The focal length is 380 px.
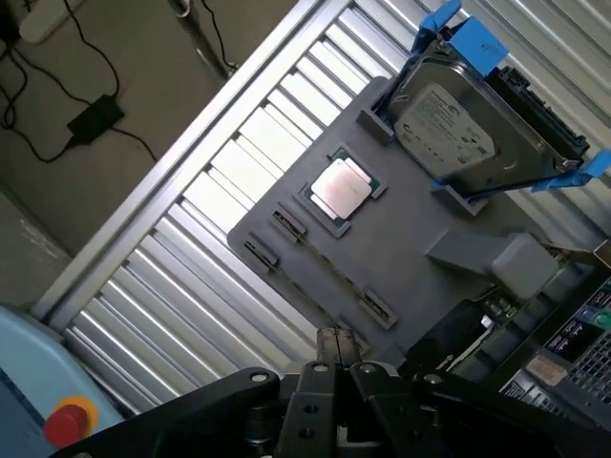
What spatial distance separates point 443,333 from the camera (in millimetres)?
297

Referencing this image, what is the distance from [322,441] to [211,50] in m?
0.703

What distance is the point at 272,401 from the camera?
0.331 ft

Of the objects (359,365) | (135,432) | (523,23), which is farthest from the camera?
(523,23)

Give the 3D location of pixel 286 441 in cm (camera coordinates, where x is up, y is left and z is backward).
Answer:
(-4.1, 0.3, -7.3)

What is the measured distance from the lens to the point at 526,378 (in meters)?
0.333

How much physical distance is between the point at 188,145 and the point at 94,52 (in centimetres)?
111.6

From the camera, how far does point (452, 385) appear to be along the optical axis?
99 mm

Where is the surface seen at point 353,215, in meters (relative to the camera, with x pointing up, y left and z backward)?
(0.017, -0.044, -0.340)

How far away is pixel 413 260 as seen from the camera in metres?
0.341

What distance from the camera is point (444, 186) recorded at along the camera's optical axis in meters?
0.310

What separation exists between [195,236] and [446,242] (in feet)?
0.743

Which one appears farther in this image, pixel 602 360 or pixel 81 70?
pixel 81 70

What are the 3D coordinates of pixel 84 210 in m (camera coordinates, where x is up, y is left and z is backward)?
(0.074, 0.701, -1.186)

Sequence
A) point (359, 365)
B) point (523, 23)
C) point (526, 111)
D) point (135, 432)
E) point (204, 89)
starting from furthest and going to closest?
point (204, 89) > point (523, 23) > point (526, 111) > point (359, 365) > point (135, 432)

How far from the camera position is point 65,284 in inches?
13.97

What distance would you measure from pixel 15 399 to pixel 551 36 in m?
0.575

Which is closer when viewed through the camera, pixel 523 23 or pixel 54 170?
pixel 523 23

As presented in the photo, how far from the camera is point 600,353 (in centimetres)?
28.0

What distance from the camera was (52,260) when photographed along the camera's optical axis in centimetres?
102.6

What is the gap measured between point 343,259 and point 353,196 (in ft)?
0.191

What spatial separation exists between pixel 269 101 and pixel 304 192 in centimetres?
9.4

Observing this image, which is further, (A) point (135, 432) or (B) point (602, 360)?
(B) point (602, 360)
